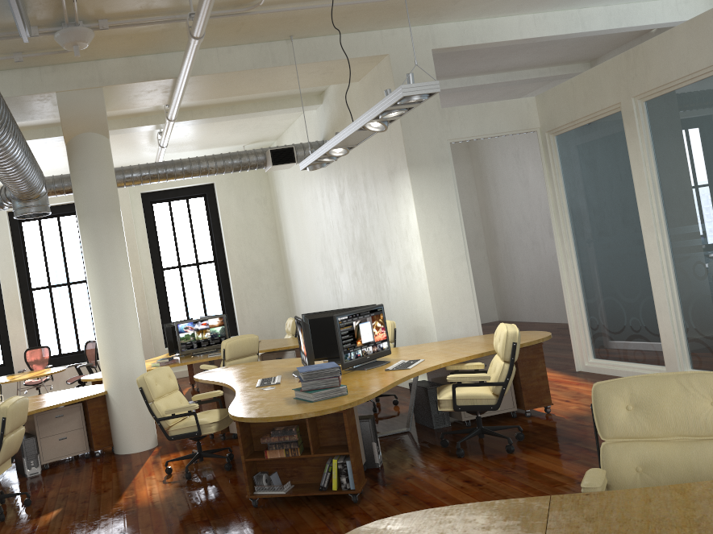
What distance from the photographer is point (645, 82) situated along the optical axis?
25.3 feet

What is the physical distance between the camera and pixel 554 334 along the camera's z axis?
13.1 meters

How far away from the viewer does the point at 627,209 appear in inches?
328

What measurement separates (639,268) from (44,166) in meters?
9.69

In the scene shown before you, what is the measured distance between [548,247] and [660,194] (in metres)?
6.87

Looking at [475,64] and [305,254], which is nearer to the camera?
[475,64]

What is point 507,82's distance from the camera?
40.8 ft

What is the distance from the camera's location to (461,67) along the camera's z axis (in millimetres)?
11384

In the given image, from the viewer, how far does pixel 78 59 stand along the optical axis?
294 inches

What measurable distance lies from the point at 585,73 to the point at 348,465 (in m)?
5.41

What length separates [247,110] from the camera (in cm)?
1089

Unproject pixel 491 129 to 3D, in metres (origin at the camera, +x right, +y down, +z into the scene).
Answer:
(1.60, -1.67, 9.15)

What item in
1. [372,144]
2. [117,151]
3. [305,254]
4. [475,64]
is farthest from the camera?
[305,254]

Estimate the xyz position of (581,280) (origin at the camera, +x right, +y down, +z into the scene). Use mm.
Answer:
(2636, 168, 9232)

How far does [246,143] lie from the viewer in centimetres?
1396

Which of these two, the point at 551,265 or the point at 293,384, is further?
the point at 551,265

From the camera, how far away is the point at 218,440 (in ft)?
26.1

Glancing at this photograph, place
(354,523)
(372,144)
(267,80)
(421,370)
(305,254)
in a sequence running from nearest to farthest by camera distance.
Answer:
(354,523) → (421,370) → (267,80) → (372,144) → (305,254)

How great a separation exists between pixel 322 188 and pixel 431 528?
964 centimetres

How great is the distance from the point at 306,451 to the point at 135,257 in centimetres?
967

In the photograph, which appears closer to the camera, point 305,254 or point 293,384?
point 293,384

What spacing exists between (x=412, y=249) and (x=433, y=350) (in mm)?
1901

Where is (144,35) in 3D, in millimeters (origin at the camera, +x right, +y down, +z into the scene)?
(-2185, -2426, 7213)
